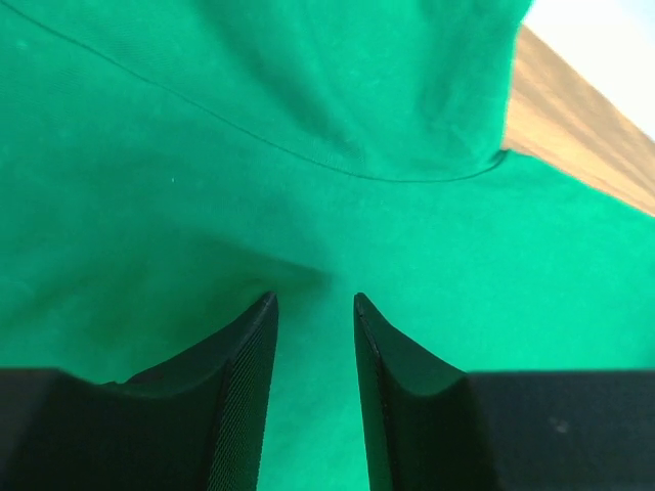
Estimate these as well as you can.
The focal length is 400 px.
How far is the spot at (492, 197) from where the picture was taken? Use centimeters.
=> 19.1 cm or so.
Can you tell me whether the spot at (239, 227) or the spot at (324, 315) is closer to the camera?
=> The spot at (239, 227), it seems.
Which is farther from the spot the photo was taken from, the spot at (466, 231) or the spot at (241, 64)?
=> It's the spot at (466, 231).
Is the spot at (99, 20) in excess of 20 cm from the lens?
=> No.
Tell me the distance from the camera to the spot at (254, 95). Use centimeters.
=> Depth: 13.1 cm.
